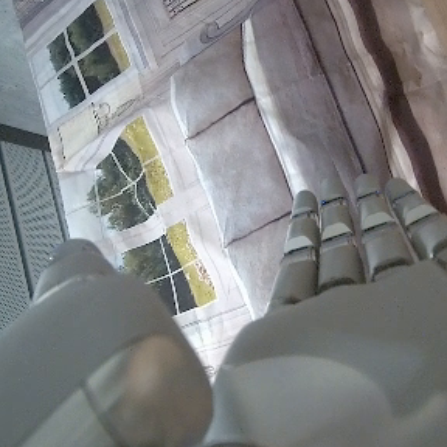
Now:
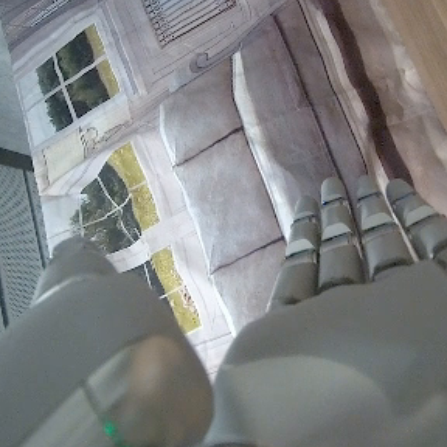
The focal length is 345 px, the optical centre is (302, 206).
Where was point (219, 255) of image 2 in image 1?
[233, 228]
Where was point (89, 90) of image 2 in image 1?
[100, 65]
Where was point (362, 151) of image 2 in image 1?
[378, 119]
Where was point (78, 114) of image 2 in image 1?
[90, 89]
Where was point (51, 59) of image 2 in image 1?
[62, 35]
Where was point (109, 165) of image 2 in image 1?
[122, 140]
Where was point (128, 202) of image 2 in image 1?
[142, 177]
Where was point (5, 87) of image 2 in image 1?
[20, 67]
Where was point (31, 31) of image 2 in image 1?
[41, 7]
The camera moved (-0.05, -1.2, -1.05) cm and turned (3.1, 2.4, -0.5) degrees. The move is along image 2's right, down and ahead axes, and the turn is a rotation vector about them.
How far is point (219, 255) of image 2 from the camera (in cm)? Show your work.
In image 1: (233, 228)
Lens distortion: small
Corrected for the turn = (233, 228) rotated by (-3.1, -2.4, 0.5) degrees = (217, 246)
Disparity in y = 246 − 255 = -9 px, too small to triangulate
Estimated depth ≈ 58.2 cm
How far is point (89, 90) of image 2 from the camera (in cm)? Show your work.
In image 1: (100, 65)
Lens distortion: small, but non-square pixels can throw off triangulation
Estimated depth ≈ 76.1 cm
